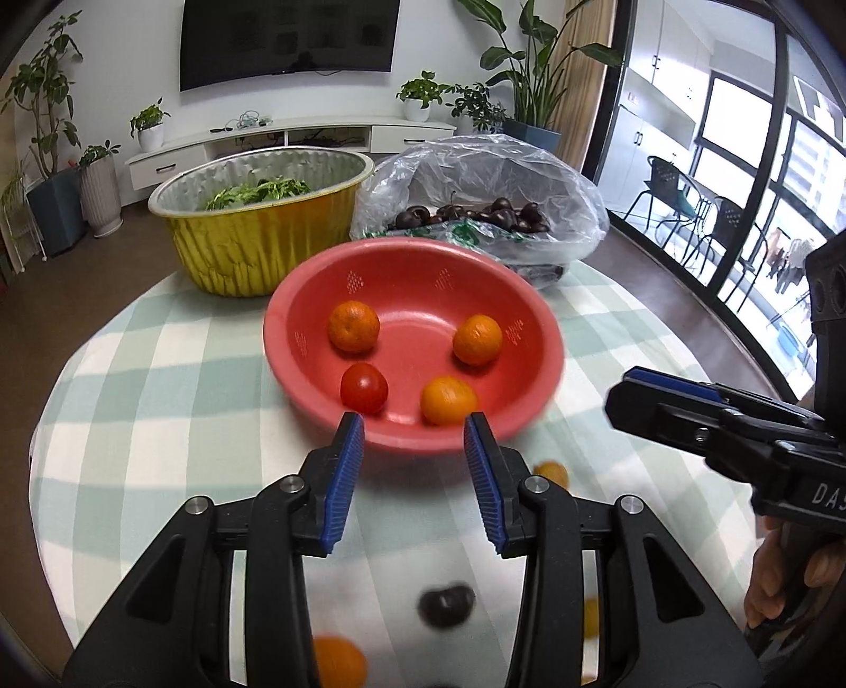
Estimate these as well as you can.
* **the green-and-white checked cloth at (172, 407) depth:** 19.0 centimeters
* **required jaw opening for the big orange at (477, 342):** 3.6 centimeters
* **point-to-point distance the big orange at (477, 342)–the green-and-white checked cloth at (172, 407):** 23.4 centimeters
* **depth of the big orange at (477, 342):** 23.3 centimeters
